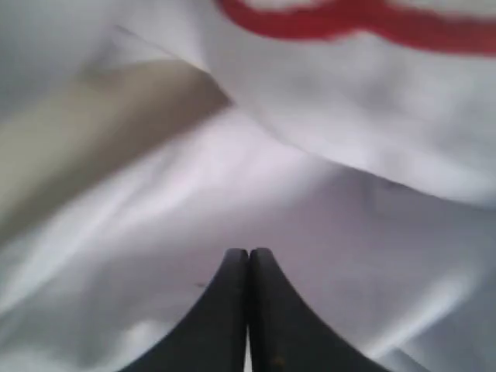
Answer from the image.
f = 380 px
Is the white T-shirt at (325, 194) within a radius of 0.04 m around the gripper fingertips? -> No.
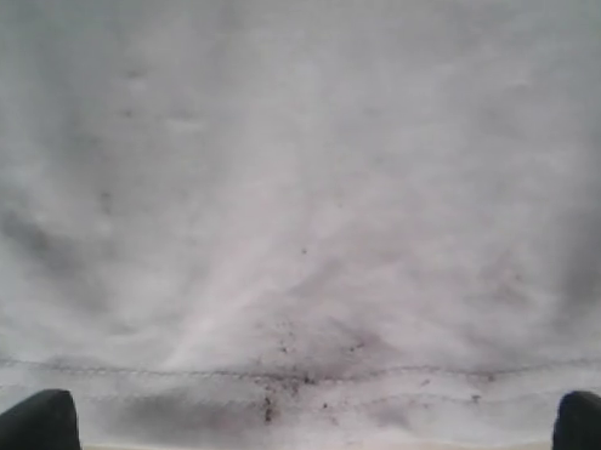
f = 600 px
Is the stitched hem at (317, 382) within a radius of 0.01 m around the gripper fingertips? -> No.
